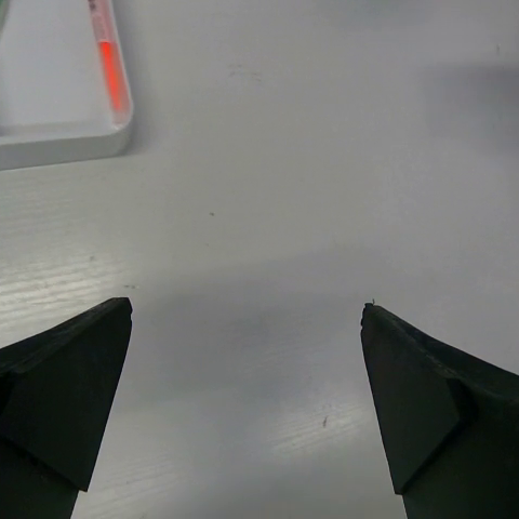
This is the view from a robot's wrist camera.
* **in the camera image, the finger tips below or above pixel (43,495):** above
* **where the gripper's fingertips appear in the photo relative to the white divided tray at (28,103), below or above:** below
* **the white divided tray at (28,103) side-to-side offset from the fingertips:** 6 inches left
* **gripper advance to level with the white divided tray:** 7 inches
